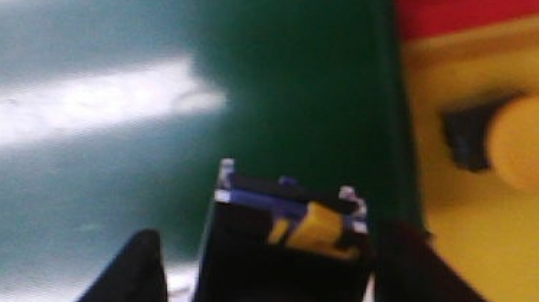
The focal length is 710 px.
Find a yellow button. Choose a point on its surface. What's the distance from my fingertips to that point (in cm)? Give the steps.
Where the fingertips would meet: pixel (283, 284), depth ≈ 11.7 cm
Yellow button: pixel (536, 143), depth ≈ 27.0 cm
Forward = object depth - fingertip depth = 27.0 - 11.7 = 15.3 cm
Right of the fingertips ≈ 10.0 cm
Down from the fingertips ≈ -1.2 cm
Straight-line distance = sqrt(forward^2 + right^2 + down^2) = sqrt(15.3^2 + 10.0^2 + (-1.2)^2) = 18.3 cm
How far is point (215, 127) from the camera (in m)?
0.275
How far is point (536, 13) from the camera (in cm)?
31.9
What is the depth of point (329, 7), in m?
0.275
